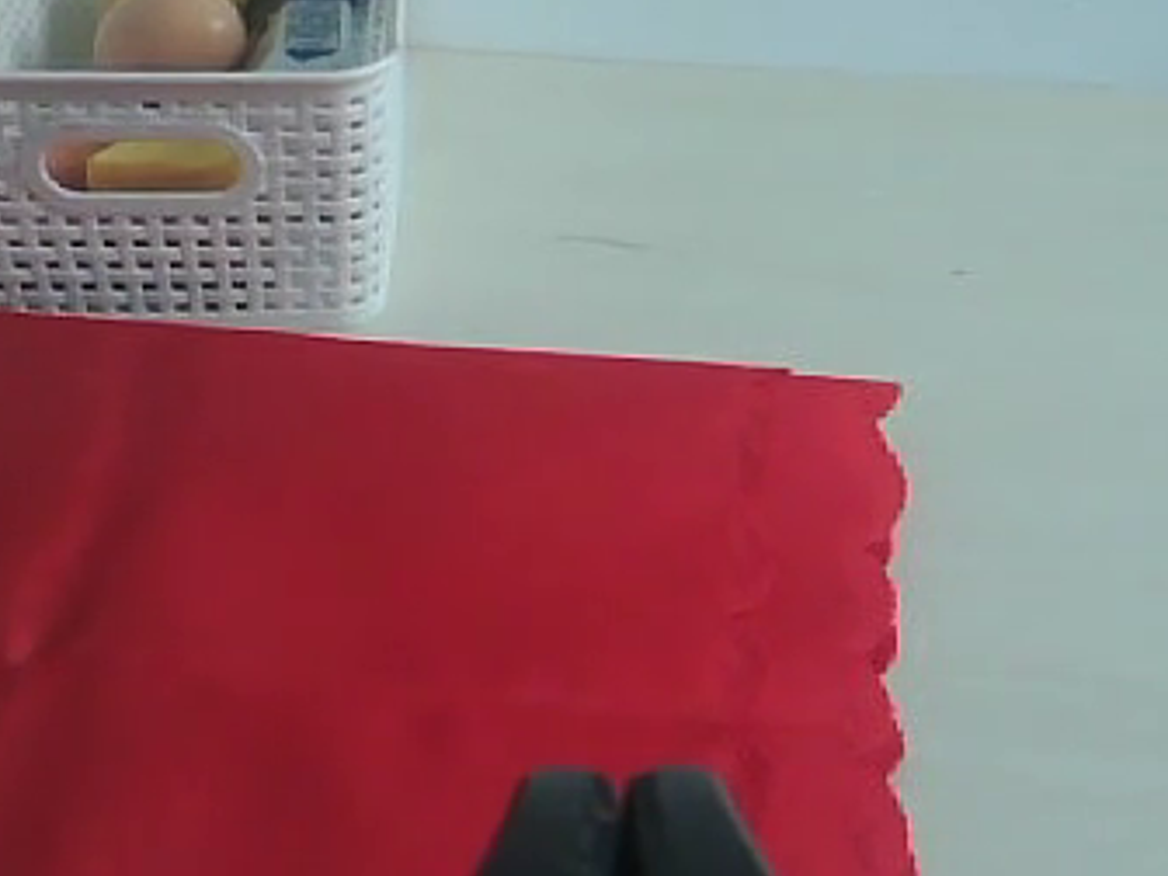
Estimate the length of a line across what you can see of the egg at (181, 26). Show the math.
Real span: about 5.0 cm
Opposite edges: (99, 26), (245, 26)
Span in the image = 245 - 99 = 146 px
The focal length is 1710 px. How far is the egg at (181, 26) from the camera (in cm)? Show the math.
Depth = focal length * real span / span in the image = 1710 * 5.0 / 146 = 58.6 cm
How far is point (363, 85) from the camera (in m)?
0.477
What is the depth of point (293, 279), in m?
0.517
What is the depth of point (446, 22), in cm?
68.6
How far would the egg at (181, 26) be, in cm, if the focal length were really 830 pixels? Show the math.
Depth = focal length * real span / span in the image = 830 * 5.0 / 146 = 28.4 cm
